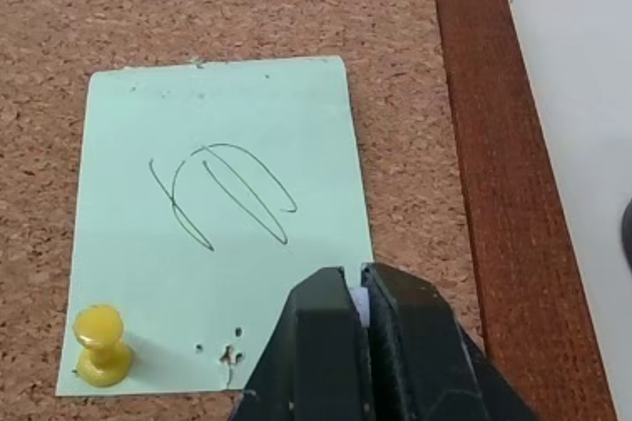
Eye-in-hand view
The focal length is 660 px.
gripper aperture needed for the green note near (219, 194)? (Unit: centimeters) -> Approximately 5 centimeters.
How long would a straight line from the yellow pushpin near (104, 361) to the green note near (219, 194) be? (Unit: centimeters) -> It's about 4 centimeters.
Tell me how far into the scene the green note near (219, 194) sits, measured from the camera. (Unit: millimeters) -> About 116 millimeters.
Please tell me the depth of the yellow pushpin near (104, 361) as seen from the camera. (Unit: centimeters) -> Roughly 9 centimeters from the viewpoint.
